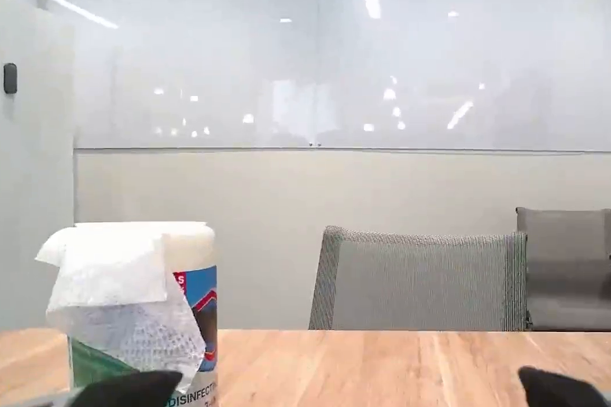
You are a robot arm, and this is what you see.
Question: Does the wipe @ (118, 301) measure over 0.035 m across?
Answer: yes

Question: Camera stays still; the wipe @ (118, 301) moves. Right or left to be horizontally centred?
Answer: right

